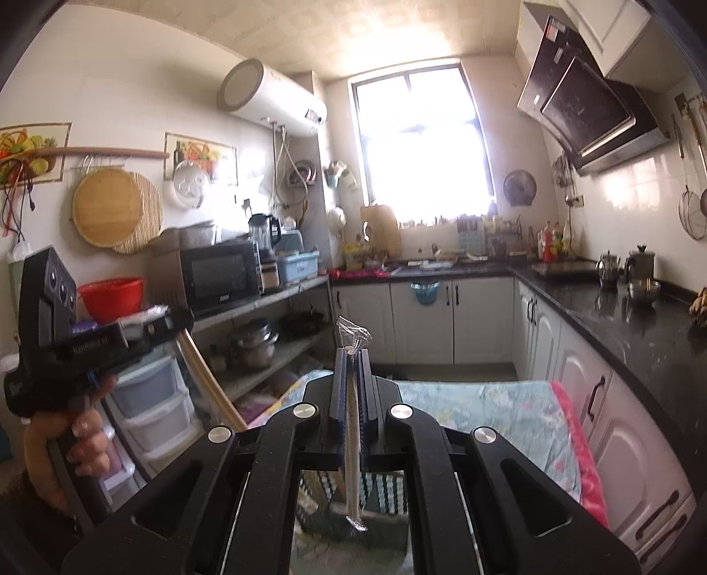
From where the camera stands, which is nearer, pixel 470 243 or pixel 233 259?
pixel 233 259

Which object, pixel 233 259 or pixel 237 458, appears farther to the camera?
pixel 233 259

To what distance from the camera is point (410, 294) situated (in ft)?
5.636

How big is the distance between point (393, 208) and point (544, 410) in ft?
6.502

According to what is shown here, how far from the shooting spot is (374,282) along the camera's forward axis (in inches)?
70.78

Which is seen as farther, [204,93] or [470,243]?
[470,243]

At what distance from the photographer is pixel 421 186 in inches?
84.44

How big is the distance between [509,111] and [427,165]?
0.925 meters

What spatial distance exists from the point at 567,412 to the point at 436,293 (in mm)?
1211

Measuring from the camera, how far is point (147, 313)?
0.714m

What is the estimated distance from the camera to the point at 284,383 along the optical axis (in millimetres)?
1438

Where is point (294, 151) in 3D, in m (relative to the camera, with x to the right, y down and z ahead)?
(-0.473, -1.161, 2.025)

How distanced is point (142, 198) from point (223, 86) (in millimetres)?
988

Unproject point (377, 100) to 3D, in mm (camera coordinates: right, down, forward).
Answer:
(247, -1842, 2146)

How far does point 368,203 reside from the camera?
230.5 centimetres

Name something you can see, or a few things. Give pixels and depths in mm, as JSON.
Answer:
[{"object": "green basket", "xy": [376, 489], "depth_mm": 303}]

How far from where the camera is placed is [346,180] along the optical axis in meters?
2.248

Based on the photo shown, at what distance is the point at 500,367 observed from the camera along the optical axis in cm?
155.1
